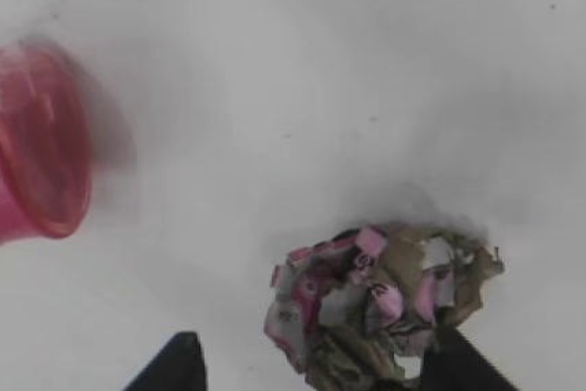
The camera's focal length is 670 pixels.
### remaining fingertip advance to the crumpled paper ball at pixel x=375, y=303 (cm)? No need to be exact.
3 centimetres

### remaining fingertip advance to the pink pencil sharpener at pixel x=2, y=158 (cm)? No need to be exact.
2 centimetres

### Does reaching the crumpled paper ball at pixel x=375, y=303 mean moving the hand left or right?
Right

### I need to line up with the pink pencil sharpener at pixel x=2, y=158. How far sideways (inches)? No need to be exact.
Left: 2 inches

